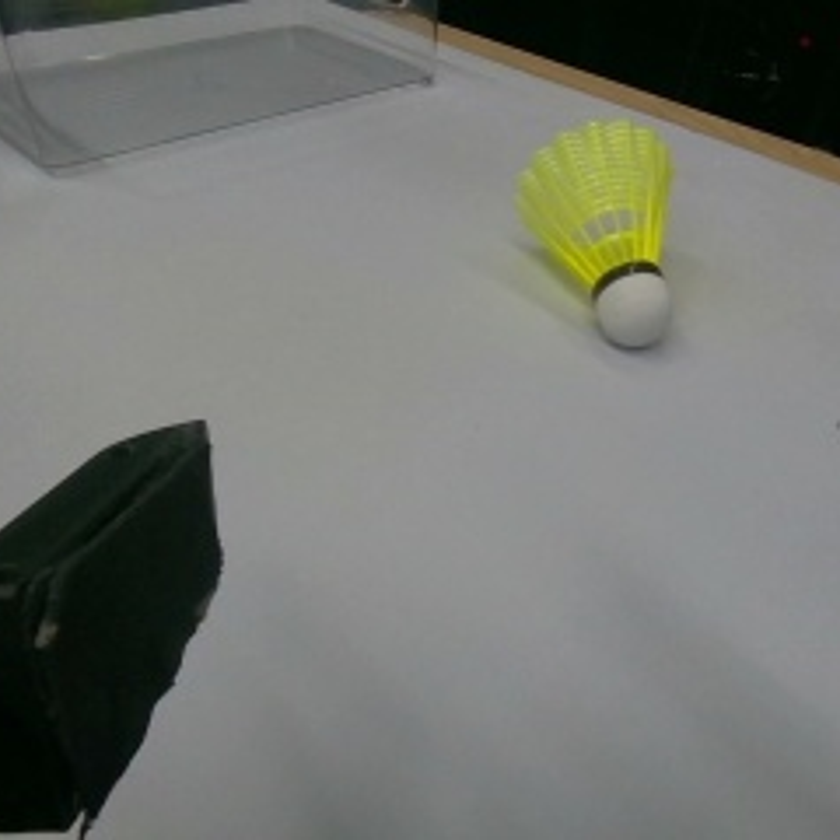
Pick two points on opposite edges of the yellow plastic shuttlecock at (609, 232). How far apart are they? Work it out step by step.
Real span ≈ 5.1 cm
Endpoints: (533, 232), (663, 232)
Span in the image = 663 - 533 = 130 px
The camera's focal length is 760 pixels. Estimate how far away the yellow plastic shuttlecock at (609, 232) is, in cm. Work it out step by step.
Depth = focal length · real span / span in the image = 760 · 5.1 / 130 = 29.8 cm
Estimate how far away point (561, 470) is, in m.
0.229
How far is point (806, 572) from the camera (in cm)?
20.5
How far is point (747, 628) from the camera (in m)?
0.190
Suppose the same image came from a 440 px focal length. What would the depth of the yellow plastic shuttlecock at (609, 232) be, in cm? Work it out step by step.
Depth = focal length · real span / span in the image = 440 · 5.1 / 130 = 17.3 cm
